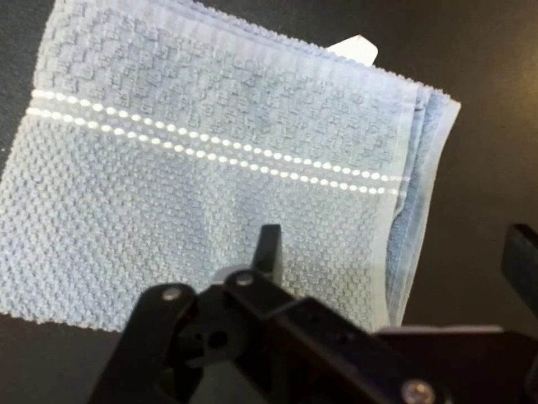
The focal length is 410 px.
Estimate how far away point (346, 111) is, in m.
0.23
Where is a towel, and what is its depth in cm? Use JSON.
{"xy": [205, 202], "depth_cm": 21.4}
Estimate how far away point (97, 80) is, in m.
0.20
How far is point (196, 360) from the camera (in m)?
0.11
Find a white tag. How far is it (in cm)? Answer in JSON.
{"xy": [356, 50], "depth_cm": 24.9}
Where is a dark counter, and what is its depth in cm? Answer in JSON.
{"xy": [490, 169], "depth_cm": 26.4}
